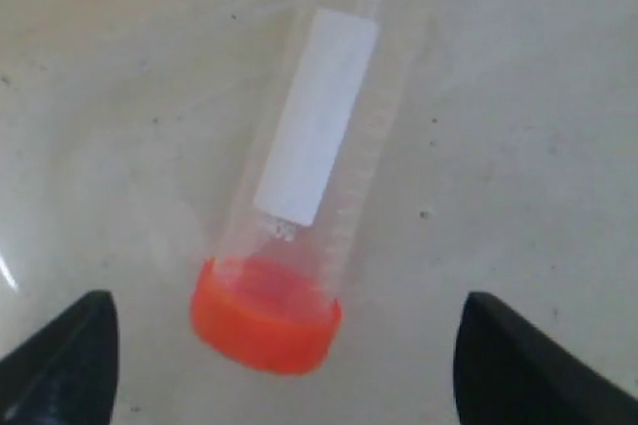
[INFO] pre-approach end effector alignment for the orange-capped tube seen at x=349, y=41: Right: 1.4 centimeters and up: 4.7 centimeters.
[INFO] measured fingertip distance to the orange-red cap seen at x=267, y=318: 1.4 centimeters.
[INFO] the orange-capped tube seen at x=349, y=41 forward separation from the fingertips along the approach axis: 5.1 centimeters.
